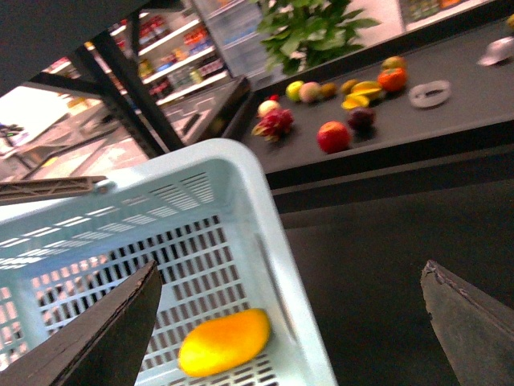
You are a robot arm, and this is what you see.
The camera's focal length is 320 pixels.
Prompt: depth of the mango located at <225, 342>
Response: 15.2 inches

Prompt: I need the width of the mango located at <225, 342>.
Response: 2.4 inches

Prompt: Can u tell how long the mango located at <225, 342> is
Response: 4.8 inches

